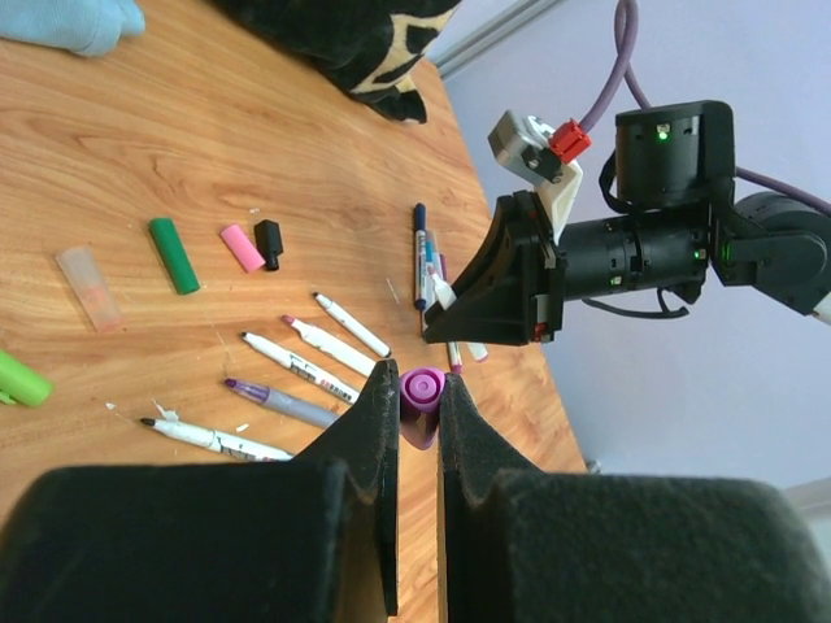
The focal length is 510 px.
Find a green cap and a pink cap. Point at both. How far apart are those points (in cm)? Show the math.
Green cap: at (162, 230), depth ~ 26.8 cm
Pink cap: at (243, 249), depth ~ 31.4 cm
Offset across the image ~ 2.7 cm
Depth offset = 31.4 - 26.8 = 4.6 cm
Total distance = sqrt(offset across the image**2 + depth offset**2) = sqrt(2.7**2 + 4.6**2) = 5.3 cm
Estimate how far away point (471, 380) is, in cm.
53.8
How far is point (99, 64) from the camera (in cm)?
28.1
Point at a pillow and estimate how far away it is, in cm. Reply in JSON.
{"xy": [365, 44], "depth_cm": 45.3}
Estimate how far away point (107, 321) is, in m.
0.234
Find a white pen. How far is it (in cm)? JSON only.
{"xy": [292, 362], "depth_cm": 31.5}
